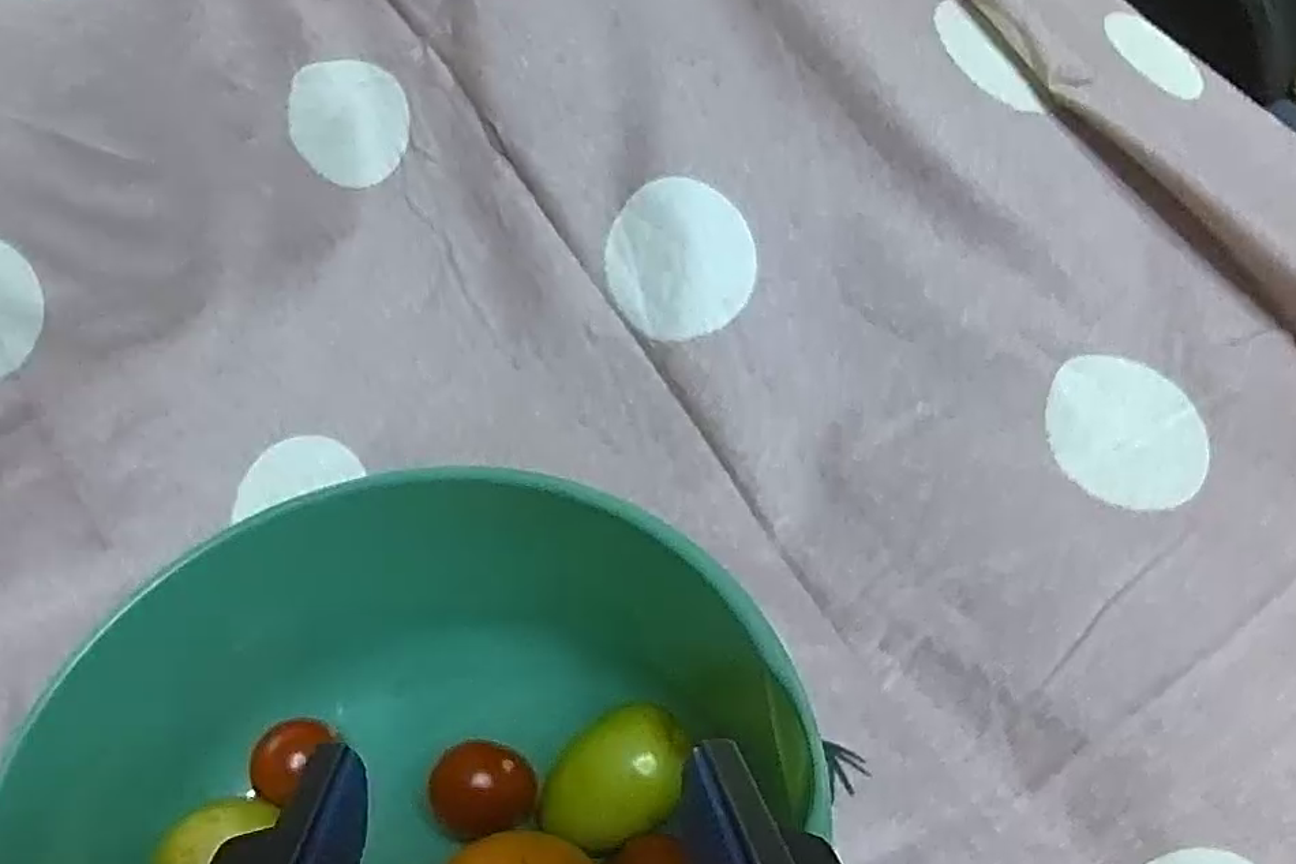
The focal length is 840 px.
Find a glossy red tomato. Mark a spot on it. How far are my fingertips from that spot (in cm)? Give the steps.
Where the fingertips would meet: at (538, 773), depth ≈ 12.9 cm
Glossy red tomato: at (484, 788), depth ≈ 21.3 cm
Forward = object depth - fingertip depth = 21.3 - 12.9 = 8.4 cm
Right of the fingertips ≈ -1.3 cm
Down from the fingertips ≈ 2.8 cm
Distance = √(forward² + right² + down²) = √(8.4² + (-1.3)² + 2.8²) = 8.9 cm
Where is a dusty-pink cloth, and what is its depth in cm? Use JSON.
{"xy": [652, 109], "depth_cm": 32.7}
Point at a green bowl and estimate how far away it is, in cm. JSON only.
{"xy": [416, 609], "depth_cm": 24.7}
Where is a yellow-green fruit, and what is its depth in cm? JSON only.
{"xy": [190, 844], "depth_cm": 21.5}
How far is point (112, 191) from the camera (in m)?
0.31
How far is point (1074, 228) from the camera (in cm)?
27.5
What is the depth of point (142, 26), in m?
0.29
